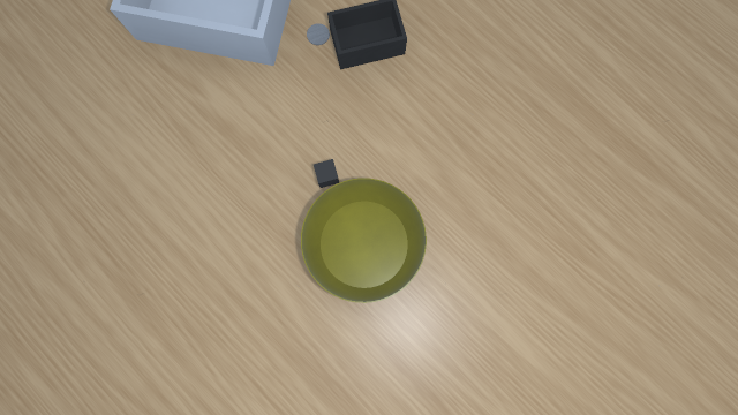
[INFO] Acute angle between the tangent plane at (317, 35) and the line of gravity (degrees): 90
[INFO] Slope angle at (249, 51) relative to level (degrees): 90
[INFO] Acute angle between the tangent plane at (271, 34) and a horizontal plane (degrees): 90
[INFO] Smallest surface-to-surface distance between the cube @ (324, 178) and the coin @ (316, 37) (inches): 5.3
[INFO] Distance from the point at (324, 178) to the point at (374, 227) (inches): 2.7
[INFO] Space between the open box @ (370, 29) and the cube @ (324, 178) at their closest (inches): 4.1
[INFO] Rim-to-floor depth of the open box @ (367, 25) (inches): 1.2
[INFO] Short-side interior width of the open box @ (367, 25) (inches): 1.6
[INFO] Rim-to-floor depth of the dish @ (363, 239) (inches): 1.5
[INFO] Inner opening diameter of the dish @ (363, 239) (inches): 4.5
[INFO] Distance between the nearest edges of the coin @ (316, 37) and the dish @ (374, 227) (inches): 6.6
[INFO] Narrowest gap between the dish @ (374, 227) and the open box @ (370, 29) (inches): 5.2
